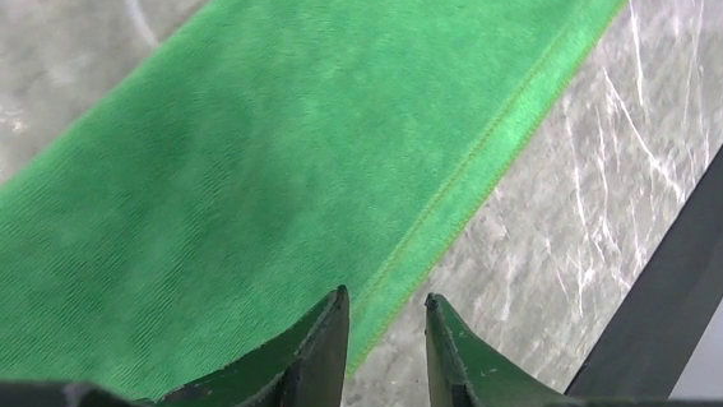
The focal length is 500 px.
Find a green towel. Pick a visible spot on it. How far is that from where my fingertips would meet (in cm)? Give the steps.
Where the fingertips would meet: pixel (386, 303), depth ≈ 14.9 cm
Green towel: pixel (313, 138), depth ≈ 21.4 cm
Forward = object depth − fingertip depth = 21.4 − 14.9 = 6.5 cm
Right of the fingertips ≈ -3.4 cm
Down from the fingertips ≈ -6.3 cm
Distance = √(forward² + right² + down²) = √(6.5² + (-3.4)² + (-6.3)²) = 9.7 cm
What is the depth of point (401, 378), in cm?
26.6
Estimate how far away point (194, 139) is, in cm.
18.8
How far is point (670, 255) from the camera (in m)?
0.397
